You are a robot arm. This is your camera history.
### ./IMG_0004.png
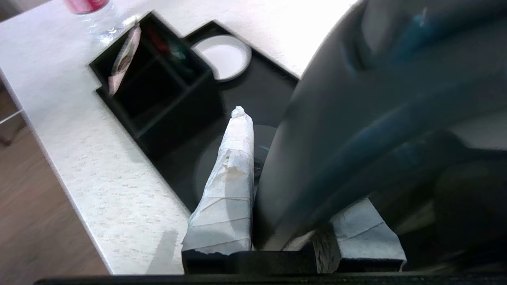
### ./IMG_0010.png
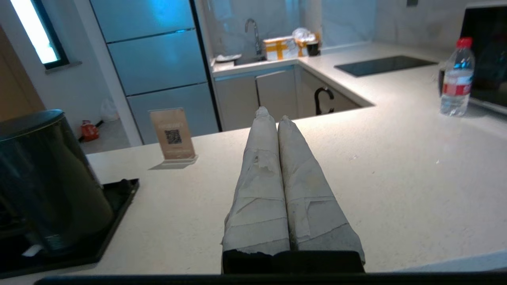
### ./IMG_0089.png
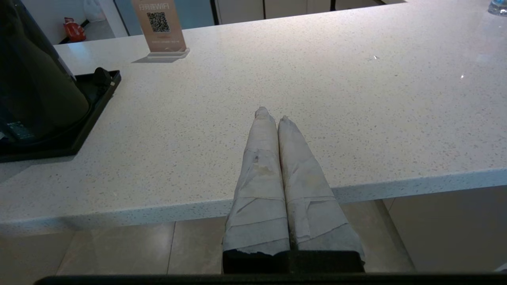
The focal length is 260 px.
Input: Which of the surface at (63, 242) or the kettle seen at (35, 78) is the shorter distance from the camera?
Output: The kettle seen at (35, 78)
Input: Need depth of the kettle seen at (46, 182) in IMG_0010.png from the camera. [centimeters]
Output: 40.1 cm
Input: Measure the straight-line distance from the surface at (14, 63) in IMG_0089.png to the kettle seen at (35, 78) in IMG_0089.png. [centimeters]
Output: 2.8 cm
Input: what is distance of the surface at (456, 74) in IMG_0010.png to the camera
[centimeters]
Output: 68.8 cm
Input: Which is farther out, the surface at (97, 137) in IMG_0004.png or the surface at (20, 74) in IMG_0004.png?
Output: The surface at (20, 74) in IMG_0004.png
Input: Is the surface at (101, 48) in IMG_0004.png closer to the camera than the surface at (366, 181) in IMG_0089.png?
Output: No
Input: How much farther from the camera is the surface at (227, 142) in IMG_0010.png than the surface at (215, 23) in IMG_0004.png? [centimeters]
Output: 32.6 cm
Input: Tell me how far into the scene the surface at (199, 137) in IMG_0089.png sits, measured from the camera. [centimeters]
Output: 38.3 cm
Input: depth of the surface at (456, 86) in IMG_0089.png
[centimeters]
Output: 41.7 cm
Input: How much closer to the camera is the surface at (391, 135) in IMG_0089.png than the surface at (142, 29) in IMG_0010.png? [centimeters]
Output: 135.6 cm
